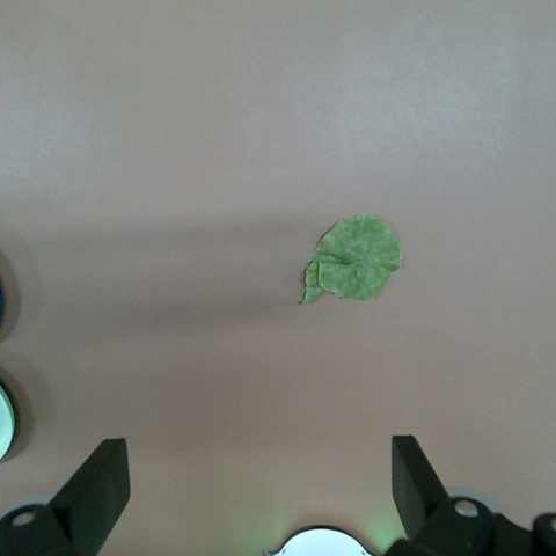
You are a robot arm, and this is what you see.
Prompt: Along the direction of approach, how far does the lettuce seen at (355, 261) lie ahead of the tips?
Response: 42.4 cm forward.

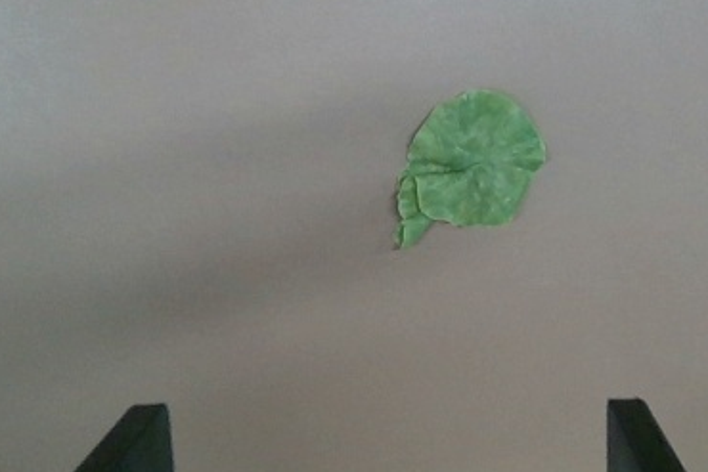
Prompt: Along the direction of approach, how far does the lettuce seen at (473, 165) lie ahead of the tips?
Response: 43.7 cm forward.

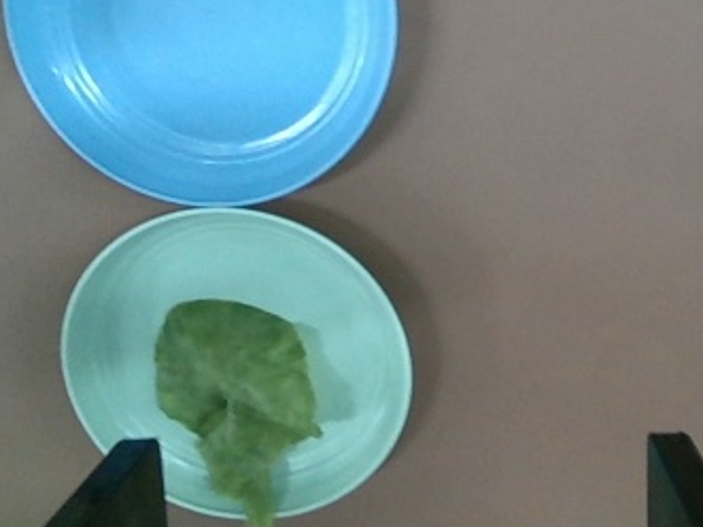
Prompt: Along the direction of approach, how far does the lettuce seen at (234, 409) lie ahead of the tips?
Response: 28.9 cm forward.

